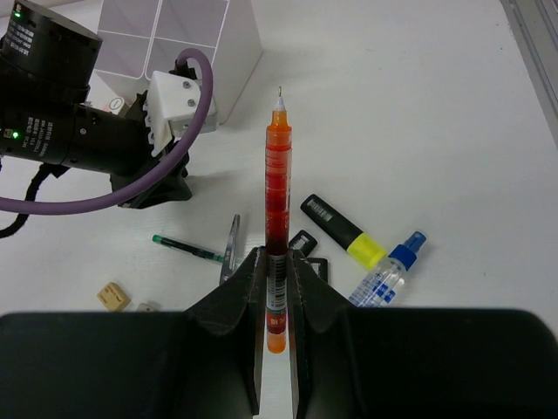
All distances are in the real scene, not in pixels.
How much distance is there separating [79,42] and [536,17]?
52.9 cm

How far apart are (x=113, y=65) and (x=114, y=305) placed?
1.067 feet

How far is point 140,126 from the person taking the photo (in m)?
0.316

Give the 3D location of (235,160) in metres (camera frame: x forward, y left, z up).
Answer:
(0.435, 0.051, 0.060)

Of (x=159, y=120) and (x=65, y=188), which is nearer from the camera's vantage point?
(x=159, y=120)

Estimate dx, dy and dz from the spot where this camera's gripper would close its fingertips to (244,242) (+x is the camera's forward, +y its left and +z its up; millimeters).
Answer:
(242, 36, -18)

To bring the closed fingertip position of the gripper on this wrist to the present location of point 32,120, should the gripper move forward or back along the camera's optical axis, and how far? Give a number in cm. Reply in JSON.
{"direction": "forward", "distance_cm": 9.1}

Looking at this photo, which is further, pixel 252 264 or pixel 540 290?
pixel 540 290

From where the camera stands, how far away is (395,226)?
0.363 meters

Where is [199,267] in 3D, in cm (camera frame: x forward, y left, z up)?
(39.1, 8.7, -6.8)

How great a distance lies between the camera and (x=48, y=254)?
0.438 meters

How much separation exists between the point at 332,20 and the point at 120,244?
0.423 meters

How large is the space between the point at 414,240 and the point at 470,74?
9.17 inches

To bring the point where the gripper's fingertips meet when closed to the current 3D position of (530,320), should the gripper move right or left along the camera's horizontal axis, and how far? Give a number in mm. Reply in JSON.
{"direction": "right", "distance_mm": 25}

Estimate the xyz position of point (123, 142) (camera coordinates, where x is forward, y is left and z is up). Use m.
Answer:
(0.300, 0.134, 0.057)

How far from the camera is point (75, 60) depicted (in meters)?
0.238

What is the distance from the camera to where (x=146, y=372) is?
0.031 m

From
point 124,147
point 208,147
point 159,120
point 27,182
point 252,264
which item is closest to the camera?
point 252,264

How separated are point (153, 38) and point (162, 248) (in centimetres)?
25.7

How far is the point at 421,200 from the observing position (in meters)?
0.368

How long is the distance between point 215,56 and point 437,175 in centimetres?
28.3

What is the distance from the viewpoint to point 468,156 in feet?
1.232

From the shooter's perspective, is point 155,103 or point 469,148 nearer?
point 155,103

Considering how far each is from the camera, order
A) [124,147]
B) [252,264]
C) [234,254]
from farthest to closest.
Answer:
[234,254]
[124,147]
[252,264]

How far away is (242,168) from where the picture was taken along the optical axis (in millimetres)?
428

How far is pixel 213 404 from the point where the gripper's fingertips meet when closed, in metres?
0.094

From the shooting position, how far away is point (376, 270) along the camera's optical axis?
1.091 ft
